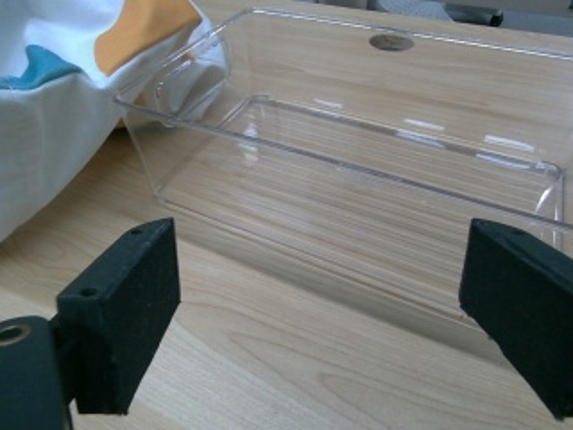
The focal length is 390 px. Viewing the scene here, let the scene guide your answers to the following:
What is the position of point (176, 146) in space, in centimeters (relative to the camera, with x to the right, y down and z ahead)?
(-6.9, -4.3, 24.3)

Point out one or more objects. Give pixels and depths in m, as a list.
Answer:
- bin (407,153): 0.300 m

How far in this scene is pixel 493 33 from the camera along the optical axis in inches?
17.62

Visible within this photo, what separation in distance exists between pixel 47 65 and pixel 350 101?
9.47 inches

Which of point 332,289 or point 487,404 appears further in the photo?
point 332,289

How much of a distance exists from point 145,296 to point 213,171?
0.216m

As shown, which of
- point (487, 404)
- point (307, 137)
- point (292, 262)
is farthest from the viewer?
point (307, 137)

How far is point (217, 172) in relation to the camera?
0.943 feet

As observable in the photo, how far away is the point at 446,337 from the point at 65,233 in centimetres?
23.8

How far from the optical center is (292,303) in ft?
0.693

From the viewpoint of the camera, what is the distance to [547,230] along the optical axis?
0.149 m

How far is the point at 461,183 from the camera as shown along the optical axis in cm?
27.3

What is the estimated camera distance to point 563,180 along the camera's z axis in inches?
10.65

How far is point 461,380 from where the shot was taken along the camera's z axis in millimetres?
180

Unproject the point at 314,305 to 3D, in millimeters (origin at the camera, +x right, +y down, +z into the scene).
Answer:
(15, 49, 210)

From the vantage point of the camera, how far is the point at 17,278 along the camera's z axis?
0.228 meters

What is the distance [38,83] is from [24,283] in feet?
0.383

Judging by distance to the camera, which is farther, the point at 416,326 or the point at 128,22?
the point at 128,22
